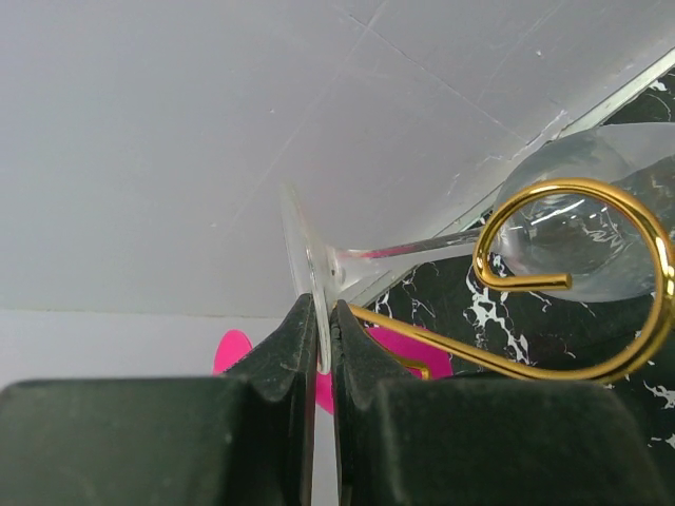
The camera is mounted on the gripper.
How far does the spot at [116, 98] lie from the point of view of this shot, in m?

The range from the camera to the spot at [116, 98] is 0.289 metres.

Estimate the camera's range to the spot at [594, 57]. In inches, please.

Relative to the camera, the spot at [594, 57] sits at a depth of 13.9 inches.

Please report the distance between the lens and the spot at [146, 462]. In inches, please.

The estimated depth of the spot at [146, 462] from the camera is 1.2 inches.

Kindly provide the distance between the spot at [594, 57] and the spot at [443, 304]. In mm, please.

The spot at [443, 304] lies at a distance from the spot at [594, 57] of about 283 millimetres.

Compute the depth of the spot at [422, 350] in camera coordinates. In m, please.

Seen from the camera, the spot at [422, 350] lies at a depth of 0.334 metres.

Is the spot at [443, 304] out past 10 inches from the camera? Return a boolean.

True

